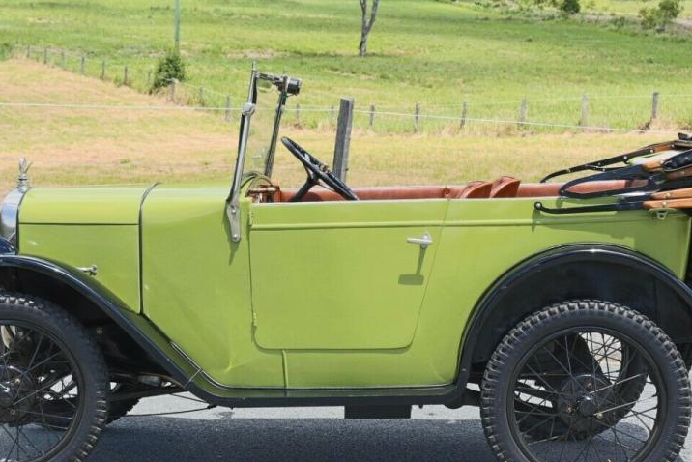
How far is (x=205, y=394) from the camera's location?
5.44m

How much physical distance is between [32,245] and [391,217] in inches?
58.8

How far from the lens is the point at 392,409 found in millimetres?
5505

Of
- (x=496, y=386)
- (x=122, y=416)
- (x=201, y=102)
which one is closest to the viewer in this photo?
(x=496, y=386)

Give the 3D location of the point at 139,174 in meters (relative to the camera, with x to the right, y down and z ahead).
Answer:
(-3.89, -1.06, 25.17)

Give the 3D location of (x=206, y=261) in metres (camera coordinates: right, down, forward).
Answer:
(-0.57, 0.12, 5.42)

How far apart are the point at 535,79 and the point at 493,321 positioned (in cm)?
6222

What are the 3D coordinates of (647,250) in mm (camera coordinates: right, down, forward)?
(1227, 81, 5428)

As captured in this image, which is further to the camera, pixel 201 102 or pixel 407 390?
pixel 201 102

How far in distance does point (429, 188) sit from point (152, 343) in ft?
5.04

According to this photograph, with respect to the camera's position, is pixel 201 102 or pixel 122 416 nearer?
pixel 122 416

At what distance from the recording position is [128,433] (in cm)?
647

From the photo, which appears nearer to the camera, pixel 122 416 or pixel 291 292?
pixel 291 292

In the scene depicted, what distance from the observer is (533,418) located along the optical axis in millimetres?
5662

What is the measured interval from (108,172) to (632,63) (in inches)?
2032

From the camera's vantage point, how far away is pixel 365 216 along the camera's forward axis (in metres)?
5.37

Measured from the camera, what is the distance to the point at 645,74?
66.8 metres

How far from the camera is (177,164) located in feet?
90.8

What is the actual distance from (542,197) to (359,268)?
80 centimetres

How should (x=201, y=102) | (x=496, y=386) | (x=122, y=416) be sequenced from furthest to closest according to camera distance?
1. (x=201, y=102)
2. (x=122, y=416)
3. (x=496, y=386)

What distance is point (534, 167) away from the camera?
82.1ft

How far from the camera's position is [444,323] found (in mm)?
5402

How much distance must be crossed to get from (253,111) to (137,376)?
4.11 ft
